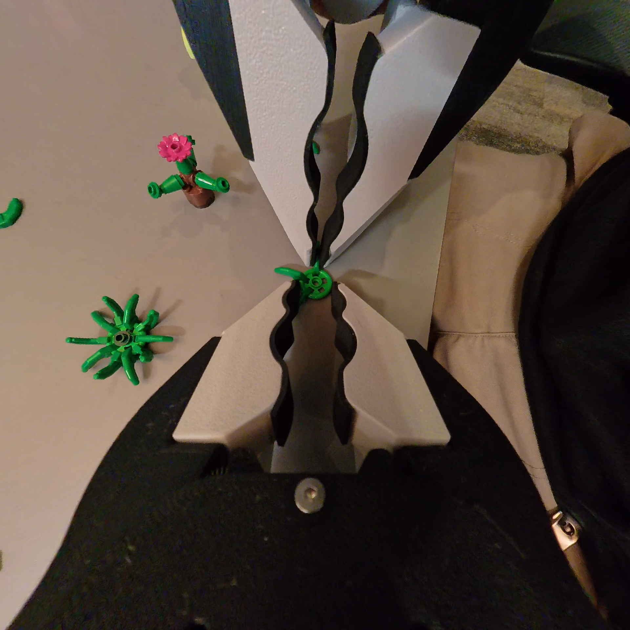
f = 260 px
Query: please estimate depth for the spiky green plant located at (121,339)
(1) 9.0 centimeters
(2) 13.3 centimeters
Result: (2) 13.3 centimeters
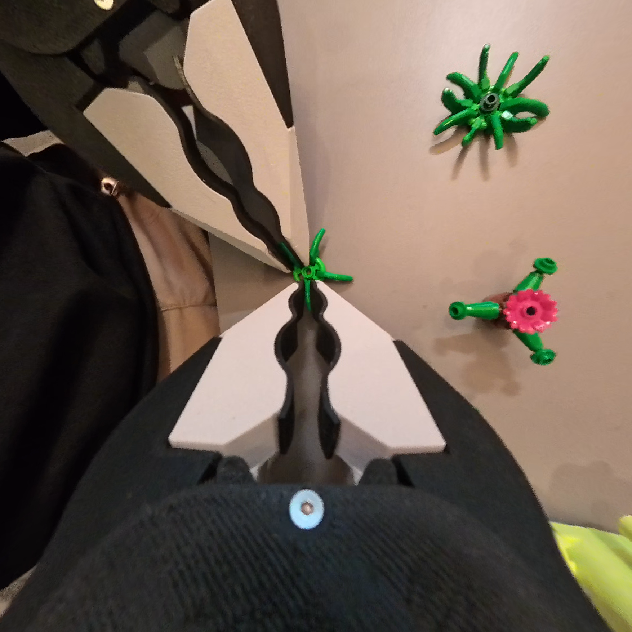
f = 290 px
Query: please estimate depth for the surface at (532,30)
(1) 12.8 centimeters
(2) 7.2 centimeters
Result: (1) 12.8 centimeters
